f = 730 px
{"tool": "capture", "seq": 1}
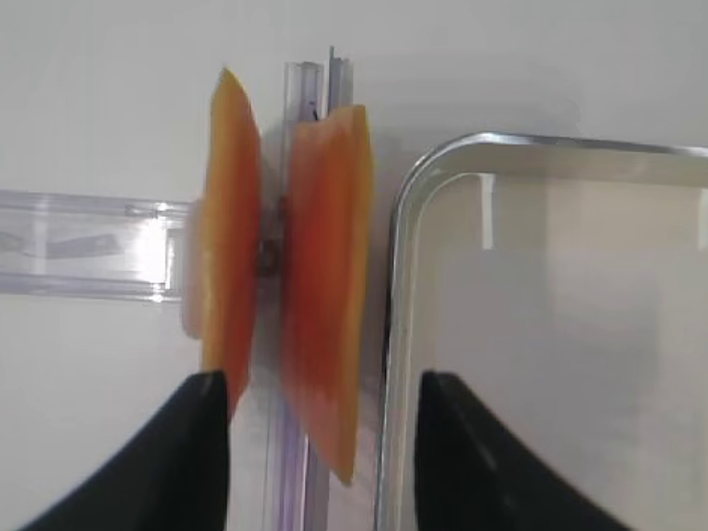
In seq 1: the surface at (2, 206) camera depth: 24.4 cm
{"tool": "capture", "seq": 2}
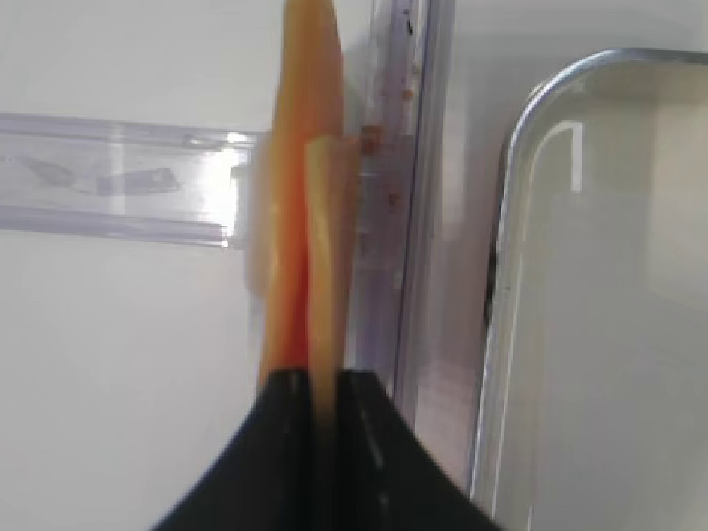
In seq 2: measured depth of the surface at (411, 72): 20.7 cm
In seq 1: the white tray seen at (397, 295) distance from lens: 25.2 cm
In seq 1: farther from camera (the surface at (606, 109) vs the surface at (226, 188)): the surface at (606, 109)
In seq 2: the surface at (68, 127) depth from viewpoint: 21.3 cm
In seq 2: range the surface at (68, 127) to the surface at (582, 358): 16.6 cm
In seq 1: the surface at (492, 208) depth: 25.6 cm
